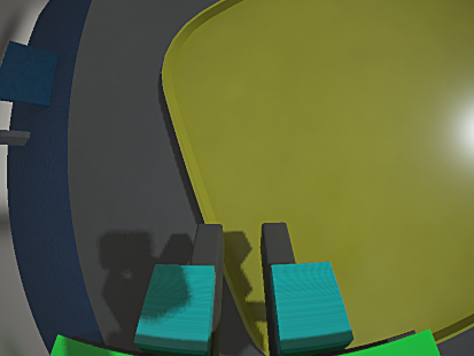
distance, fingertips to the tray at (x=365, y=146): 8.7 cm
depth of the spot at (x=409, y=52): 9.5 cm
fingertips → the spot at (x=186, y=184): 7.4 cm
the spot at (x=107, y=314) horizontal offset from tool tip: Left 16.9 cm
